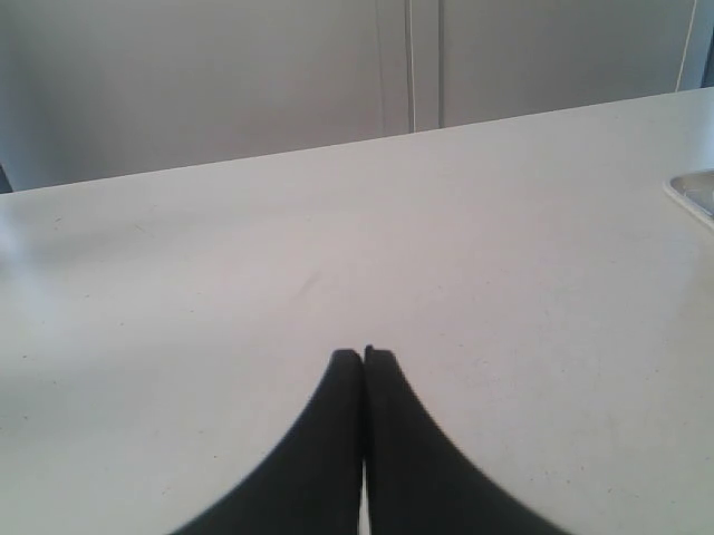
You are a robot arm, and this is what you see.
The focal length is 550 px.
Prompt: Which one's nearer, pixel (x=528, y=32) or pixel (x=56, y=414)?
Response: pixel (x=56, y=414)

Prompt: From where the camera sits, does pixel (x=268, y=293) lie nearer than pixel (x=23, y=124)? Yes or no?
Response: yes

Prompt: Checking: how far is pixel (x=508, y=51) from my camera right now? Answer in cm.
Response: about 109.1cm

